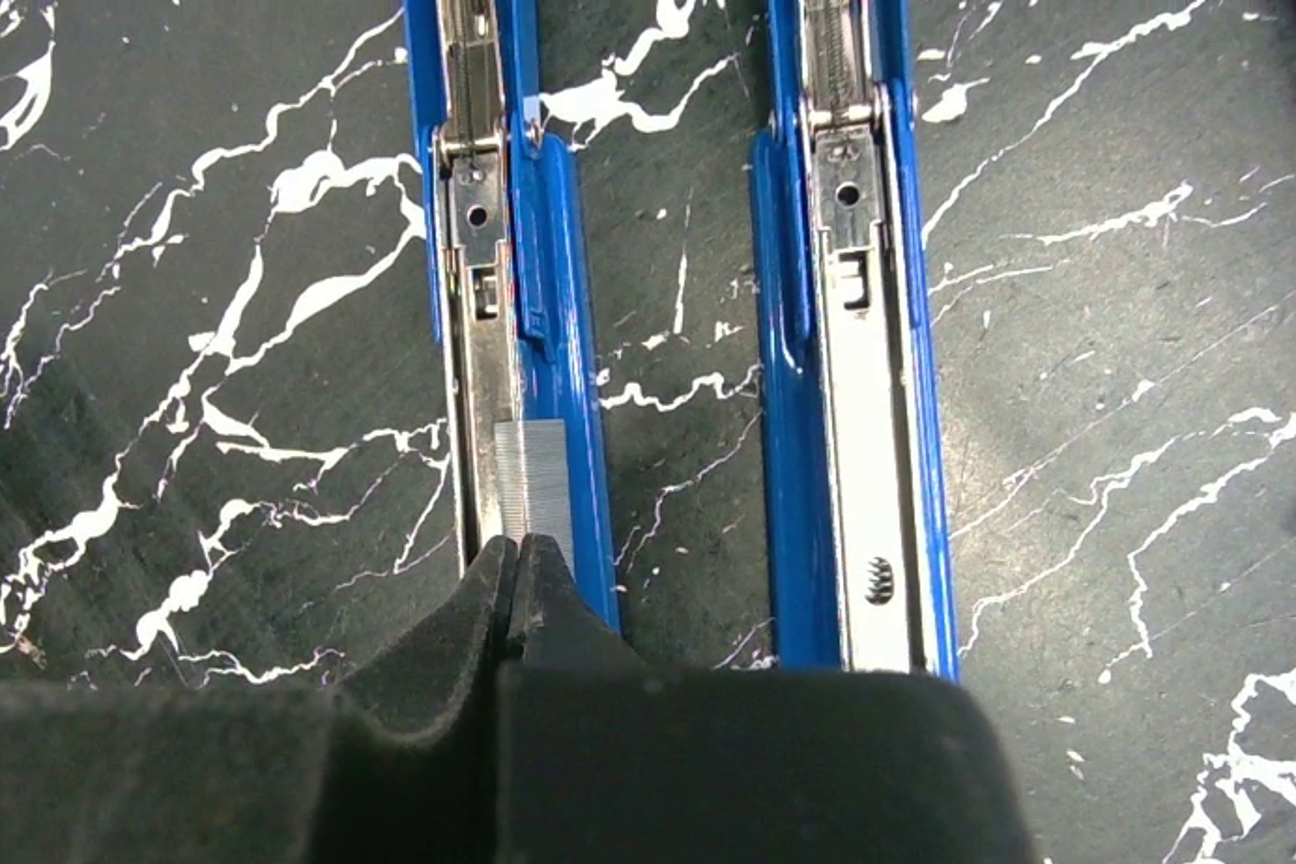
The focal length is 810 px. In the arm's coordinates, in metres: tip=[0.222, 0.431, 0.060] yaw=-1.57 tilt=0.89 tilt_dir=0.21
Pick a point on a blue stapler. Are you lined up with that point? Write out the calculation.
Blue stapler: pixel (859, 537)
Where the gripper would land if it went straight down: (571, 530)
Error right in the picture ≈ 0.061 m
Error up in the picture ≈ 0.002 m
Picture right, in the arm's axes = (cos(yaw), sin(yaw)) = (cos(-1.57), sin(-1.57)) = (0.001, -1.000)
Picture up, in the arm's axes = (-sin(yaw), cos(yaw)) = (1.000, 0.001)
Move = error right · picture right + error up · picture up = 0.061 · (0.001, -1.000) + 0.002 · (1.000, 0.001) = (0.002, -0.061) m
New position = tip + move = (0.222, 0.431) + (0.002, -0.061) = (0.224, 0.370) m
Distance to move = √(0.002² + (-0.061)²) = 0.061 m
Lined up (within 0.02 m)? 0.061 ≥ 0.02, so no
